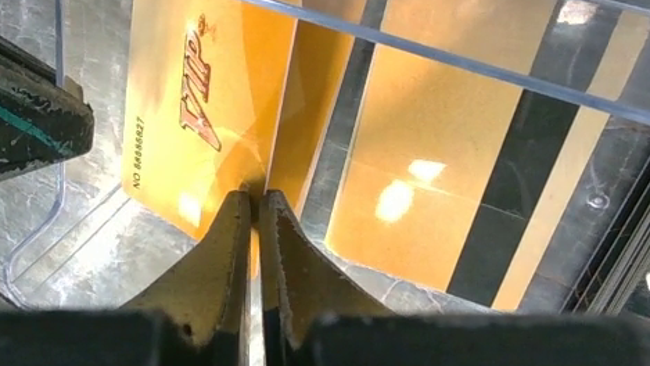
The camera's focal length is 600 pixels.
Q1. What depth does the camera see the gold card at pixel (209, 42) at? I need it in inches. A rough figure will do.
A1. Approximately 6 inches.

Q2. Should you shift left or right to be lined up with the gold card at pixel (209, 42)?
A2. Left.

